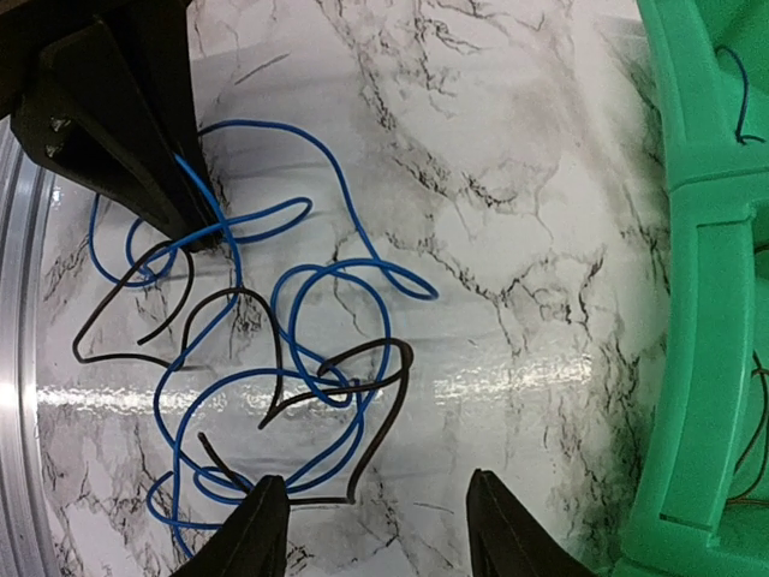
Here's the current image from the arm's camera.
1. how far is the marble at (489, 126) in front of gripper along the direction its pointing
10.5 cm
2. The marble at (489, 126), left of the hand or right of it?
right
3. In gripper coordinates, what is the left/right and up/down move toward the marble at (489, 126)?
4.6 cm right / 7.7 cm up
